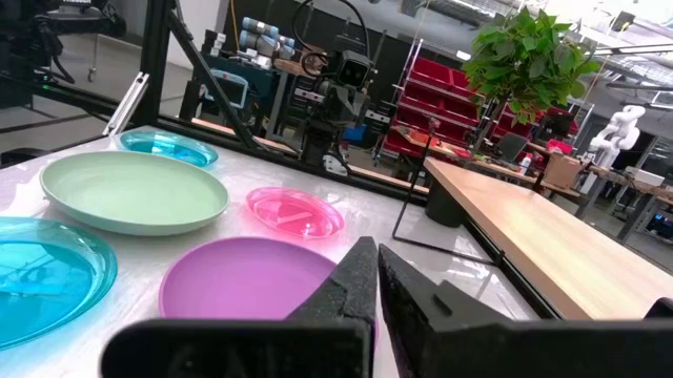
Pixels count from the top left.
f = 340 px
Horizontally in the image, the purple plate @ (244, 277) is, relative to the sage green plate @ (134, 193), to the right.
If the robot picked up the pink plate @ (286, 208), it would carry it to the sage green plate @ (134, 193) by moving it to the left in the frame.
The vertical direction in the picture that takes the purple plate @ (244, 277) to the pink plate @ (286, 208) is up.
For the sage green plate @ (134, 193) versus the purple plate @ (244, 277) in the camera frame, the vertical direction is up.
